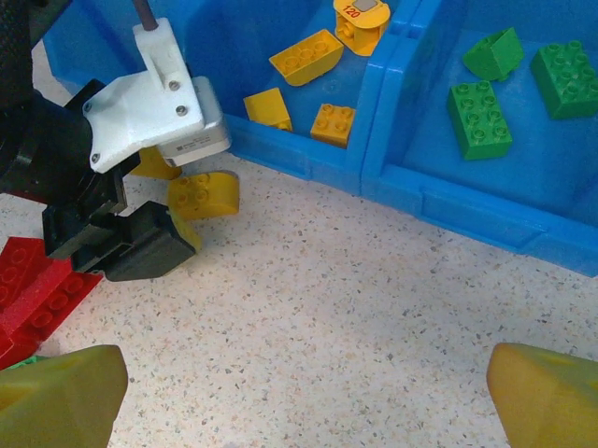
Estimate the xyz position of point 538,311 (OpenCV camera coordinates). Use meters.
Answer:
(0.157, 0.055, 0.239)

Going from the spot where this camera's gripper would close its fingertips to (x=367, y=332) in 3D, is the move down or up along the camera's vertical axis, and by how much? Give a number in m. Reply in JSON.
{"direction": "down", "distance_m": 0.037}

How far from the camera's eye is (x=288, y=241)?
288 millimetres

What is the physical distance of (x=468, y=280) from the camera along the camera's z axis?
25.5 cm

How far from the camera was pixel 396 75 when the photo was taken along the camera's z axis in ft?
0.651

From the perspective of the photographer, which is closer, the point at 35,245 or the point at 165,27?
the point at 165,27

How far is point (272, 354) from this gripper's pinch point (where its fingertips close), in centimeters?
16.9

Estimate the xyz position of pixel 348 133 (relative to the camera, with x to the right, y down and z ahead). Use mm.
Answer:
(38, -76, 291)

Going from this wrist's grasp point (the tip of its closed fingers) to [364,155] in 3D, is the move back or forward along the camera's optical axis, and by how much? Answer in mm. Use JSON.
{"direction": "forward", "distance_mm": 138}

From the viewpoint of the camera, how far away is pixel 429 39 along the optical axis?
22.8 cm

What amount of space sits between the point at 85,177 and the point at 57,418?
164mm

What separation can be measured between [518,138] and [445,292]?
146mm

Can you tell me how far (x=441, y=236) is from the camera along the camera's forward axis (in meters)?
0.271

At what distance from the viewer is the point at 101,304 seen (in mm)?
288

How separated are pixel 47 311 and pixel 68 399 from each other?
9.66 inches

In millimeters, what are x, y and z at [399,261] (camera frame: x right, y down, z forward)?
(72, 25, 268)

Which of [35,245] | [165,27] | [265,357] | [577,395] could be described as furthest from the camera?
[35,245]

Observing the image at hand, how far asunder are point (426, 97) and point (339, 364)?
0.225 m

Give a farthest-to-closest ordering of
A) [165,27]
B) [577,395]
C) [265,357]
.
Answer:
1. [265,357]
2. [165,27]
3. [577,395]

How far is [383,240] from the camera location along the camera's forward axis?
277mm

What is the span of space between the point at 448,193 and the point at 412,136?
9.3cm

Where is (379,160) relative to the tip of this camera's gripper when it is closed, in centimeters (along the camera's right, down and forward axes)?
(4.8, -7.7, 13.5)

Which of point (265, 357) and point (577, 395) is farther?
point (265, 357)

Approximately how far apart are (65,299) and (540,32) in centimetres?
45.5

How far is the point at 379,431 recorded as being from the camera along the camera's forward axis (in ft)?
0.731

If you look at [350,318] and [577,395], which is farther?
[350,318]

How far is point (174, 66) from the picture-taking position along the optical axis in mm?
194
